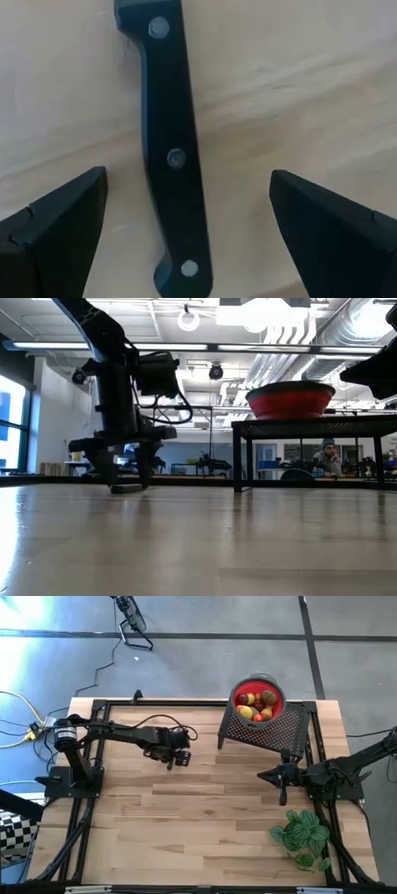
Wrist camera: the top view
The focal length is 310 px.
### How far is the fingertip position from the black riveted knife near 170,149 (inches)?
0.9in

